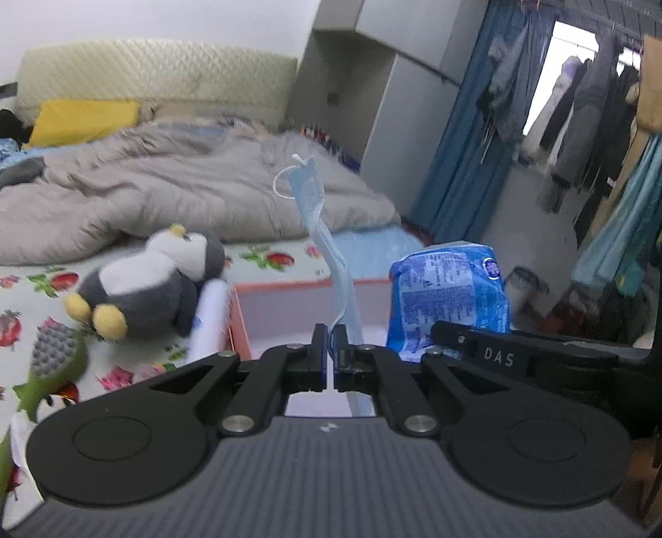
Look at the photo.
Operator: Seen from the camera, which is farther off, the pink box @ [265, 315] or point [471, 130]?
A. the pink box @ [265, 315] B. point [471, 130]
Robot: B. point [471, 130]
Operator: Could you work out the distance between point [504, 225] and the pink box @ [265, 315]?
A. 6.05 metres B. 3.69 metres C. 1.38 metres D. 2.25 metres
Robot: D. 2.25 metres
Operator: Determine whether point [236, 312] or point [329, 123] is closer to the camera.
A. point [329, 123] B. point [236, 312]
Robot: B. point [236, 312]
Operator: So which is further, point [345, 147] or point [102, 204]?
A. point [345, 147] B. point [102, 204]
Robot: A. point [345, 147]
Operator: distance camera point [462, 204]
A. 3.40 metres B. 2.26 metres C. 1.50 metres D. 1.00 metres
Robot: B. 2.26 metres
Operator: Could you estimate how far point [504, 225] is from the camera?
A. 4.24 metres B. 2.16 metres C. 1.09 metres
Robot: B. 2.16 metres
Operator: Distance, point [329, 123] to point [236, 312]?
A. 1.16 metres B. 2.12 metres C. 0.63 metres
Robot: B. 2.12 metres
